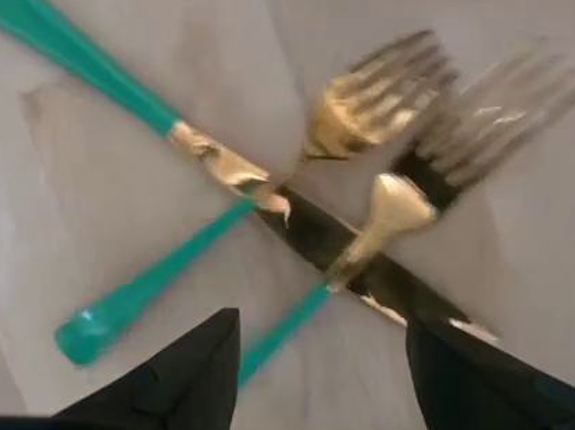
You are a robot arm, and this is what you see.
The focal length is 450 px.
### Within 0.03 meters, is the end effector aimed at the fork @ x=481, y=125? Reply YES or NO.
NO

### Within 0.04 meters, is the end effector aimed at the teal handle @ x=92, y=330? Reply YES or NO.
NO

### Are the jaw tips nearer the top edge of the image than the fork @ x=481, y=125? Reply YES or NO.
NO

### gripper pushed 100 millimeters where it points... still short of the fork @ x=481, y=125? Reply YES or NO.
NO

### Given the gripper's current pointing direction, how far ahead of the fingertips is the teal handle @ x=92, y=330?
47 millimeters

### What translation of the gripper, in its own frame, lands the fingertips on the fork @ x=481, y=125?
right: 53 millimeters; up: 42 millimeters; forward: 54 millimeters

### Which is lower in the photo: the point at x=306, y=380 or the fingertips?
the point at x=306, y=380

